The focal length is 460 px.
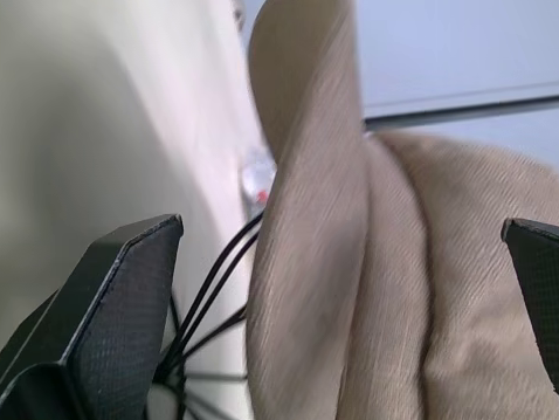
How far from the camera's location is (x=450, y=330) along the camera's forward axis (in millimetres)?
132

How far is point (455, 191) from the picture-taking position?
147mm

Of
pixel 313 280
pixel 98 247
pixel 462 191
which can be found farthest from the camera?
pixel 462 191

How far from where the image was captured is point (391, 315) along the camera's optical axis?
13.2cm

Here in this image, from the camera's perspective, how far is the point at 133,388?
7.5cm

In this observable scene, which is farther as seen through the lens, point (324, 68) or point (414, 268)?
point (414, 268)

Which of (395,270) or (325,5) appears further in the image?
(395,270)

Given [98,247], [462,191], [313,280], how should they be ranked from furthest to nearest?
[462,191], [313,280], [98,247]

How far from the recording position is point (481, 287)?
0.14m

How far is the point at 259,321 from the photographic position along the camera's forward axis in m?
0.09

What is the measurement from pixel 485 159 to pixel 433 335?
5.5 centimetres

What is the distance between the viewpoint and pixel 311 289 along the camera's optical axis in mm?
104

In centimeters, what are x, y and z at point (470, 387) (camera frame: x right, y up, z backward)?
(5.2, -4.9, -12.8)

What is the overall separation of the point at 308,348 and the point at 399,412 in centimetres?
3.9

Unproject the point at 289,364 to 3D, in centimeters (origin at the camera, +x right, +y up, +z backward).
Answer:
(0.2, -3.3, -9.9)

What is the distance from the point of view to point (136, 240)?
3.12 inches

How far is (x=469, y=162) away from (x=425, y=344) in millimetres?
58

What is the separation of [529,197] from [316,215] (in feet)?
0.26

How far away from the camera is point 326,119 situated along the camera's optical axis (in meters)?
0.10

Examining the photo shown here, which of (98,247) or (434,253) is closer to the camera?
(98,247)

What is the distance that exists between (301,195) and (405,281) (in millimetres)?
60

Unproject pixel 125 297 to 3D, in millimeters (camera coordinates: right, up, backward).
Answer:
(-24, -14, -73)

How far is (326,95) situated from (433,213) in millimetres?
76
